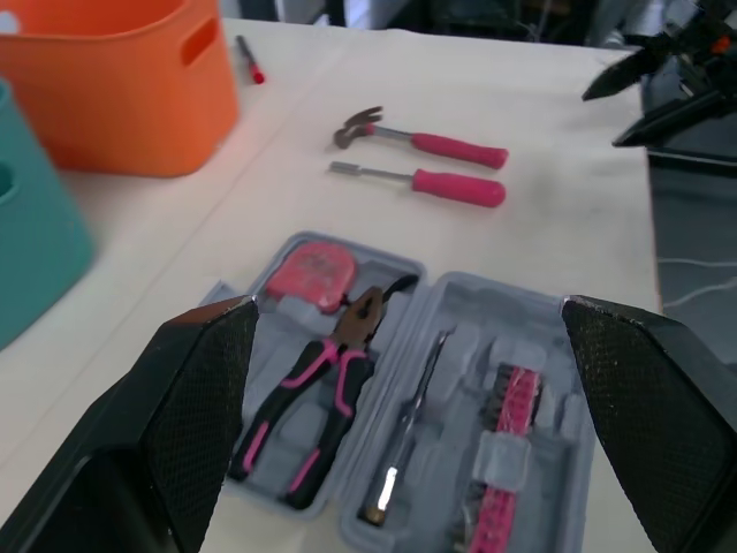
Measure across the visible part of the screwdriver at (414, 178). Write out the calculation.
Real size ≈ 17.3 cm
Opposite edges: (333, 162), (504, 196)
Apparent size = √((504 - 333)² + (196 - 162)²) = 174 px
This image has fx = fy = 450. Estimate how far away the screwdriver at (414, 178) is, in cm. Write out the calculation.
Depth = focal length · real size / apparent size = 450 · 17.3 / 174 = 44.7 cm
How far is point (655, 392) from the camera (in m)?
0.070
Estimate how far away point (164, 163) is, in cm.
44.6
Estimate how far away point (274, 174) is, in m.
0.463
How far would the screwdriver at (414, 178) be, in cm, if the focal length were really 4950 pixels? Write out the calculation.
Depth = focal length · real size / apparent size = 4950 · 17.3 / 174 = 492.2 cm
